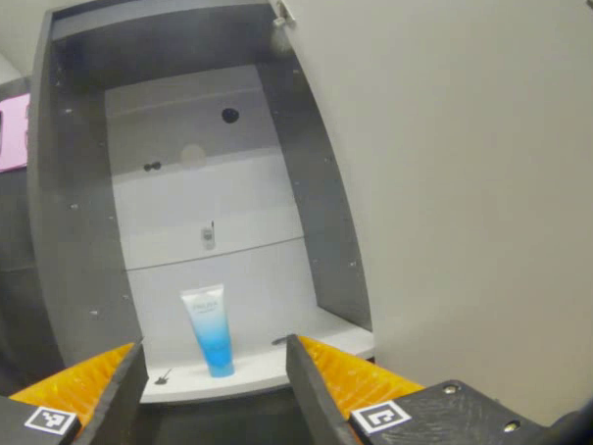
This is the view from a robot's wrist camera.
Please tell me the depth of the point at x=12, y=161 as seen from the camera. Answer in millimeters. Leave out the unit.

725

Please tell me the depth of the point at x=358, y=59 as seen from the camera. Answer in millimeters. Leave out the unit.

274

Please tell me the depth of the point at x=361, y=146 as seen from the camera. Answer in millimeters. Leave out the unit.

329

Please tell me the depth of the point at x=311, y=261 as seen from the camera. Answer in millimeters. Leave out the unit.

634

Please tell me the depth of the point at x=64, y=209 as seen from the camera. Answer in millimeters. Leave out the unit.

325

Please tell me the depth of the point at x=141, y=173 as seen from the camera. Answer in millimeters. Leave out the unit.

593

